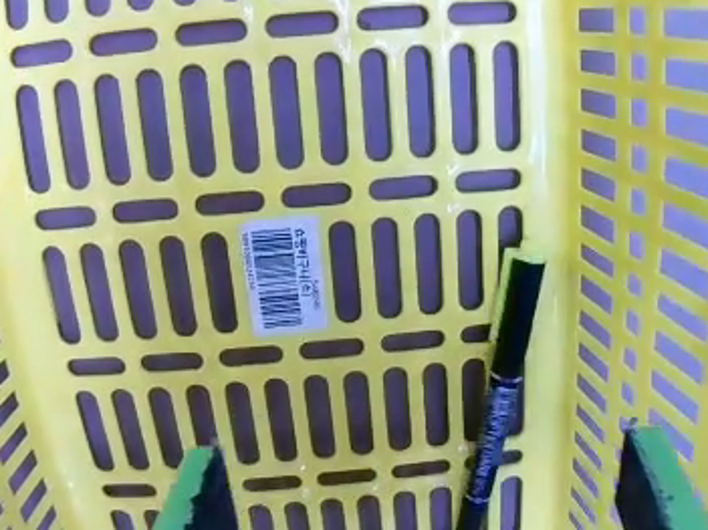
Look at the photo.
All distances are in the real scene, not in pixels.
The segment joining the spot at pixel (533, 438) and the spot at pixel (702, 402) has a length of 10.4 cm.
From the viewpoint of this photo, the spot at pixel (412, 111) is 22.6 cm away.
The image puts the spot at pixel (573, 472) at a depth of 26.2 cm.
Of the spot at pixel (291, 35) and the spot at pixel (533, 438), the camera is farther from the spot at pixel (533, 438).
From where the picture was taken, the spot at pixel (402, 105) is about 22.3 cm away.
